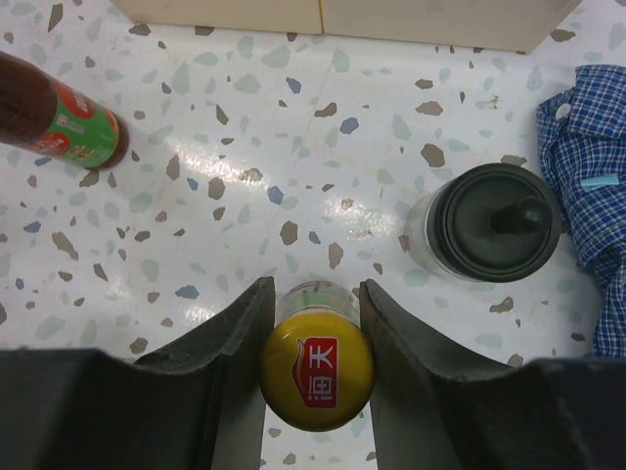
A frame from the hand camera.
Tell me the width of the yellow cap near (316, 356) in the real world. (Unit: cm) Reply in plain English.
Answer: About 3.1 cm, judging by the image.
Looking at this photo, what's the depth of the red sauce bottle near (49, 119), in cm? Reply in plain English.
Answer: 23.9 cm from the camera.
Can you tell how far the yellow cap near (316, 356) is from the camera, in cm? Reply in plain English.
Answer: It's about 10.4 cm away.
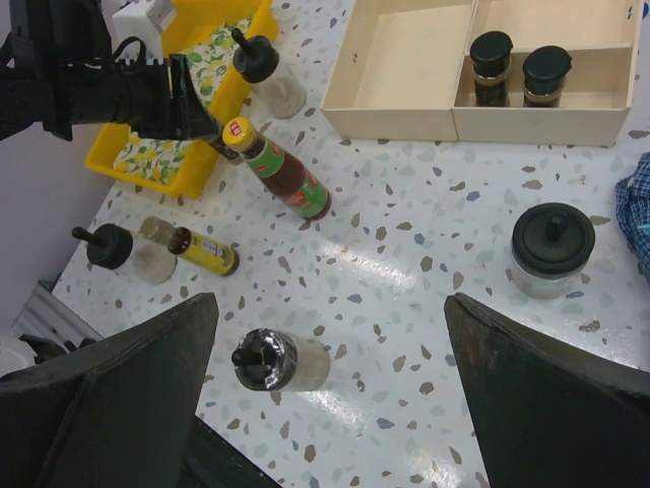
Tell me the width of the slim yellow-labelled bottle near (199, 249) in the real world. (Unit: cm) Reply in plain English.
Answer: About 3.4 cm, judging by the image.
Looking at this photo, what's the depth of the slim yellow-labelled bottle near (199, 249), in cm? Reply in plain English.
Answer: 50.8 cm from the camera.
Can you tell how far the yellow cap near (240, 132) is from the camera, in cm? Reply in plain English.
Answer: It's about 39.2 cm away.
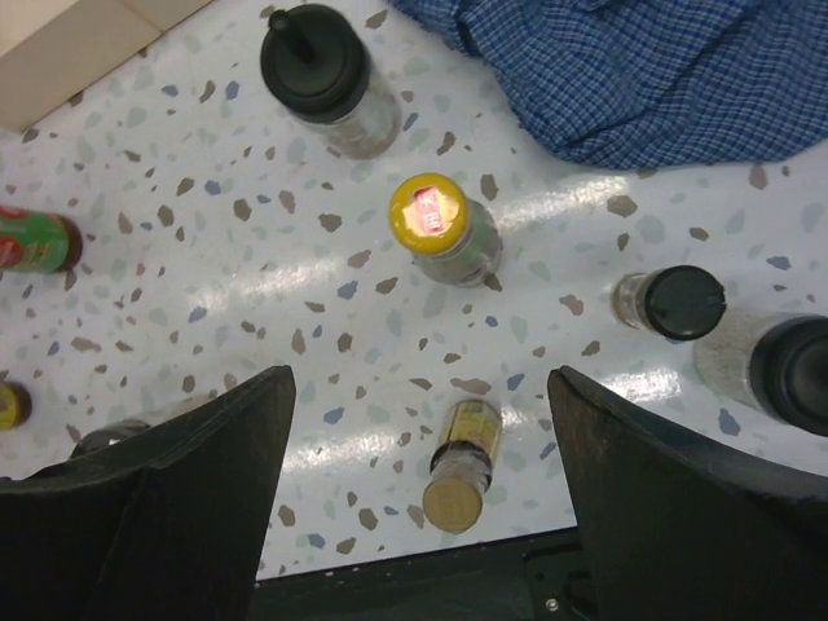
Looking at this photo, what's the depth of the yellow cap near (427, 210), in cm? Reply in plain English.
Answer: 20.4 cm from the camera.
